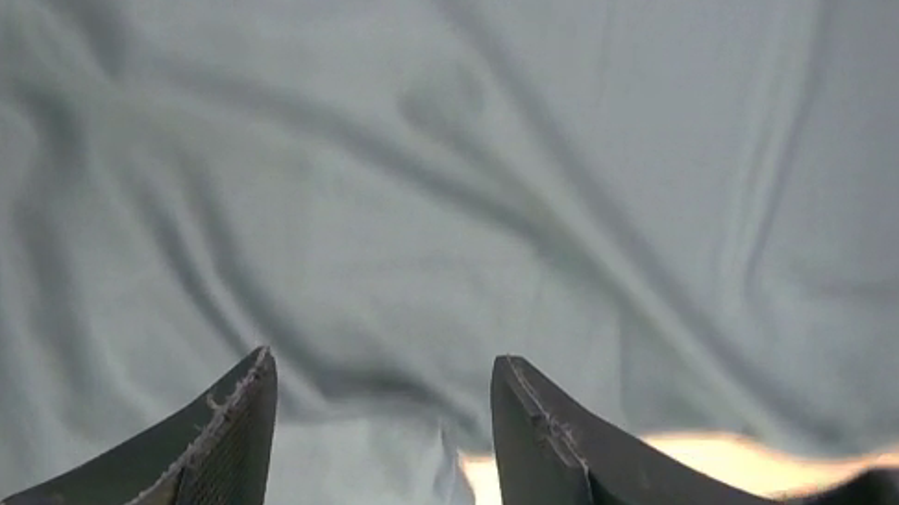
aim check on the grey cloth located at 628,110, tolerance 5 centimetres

no

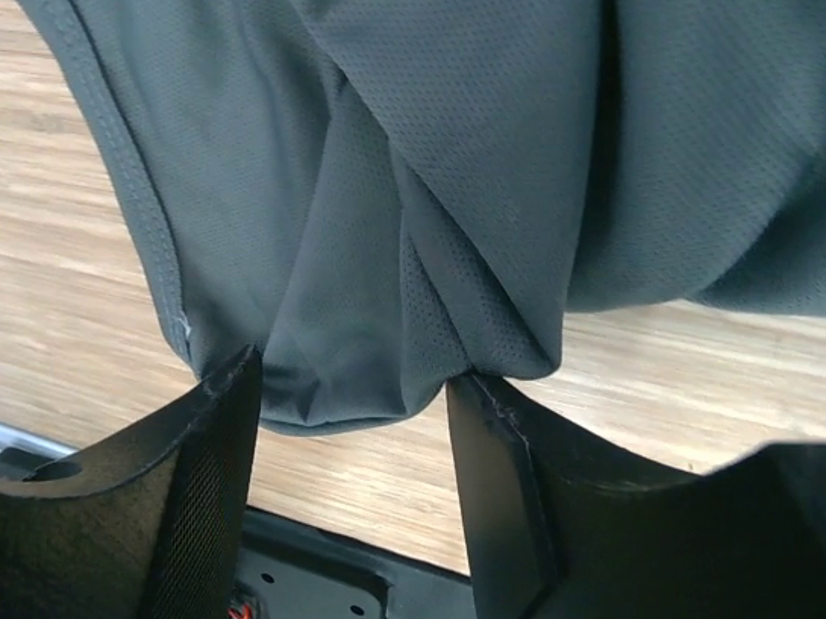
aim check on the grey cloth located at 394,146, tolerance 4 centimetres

no

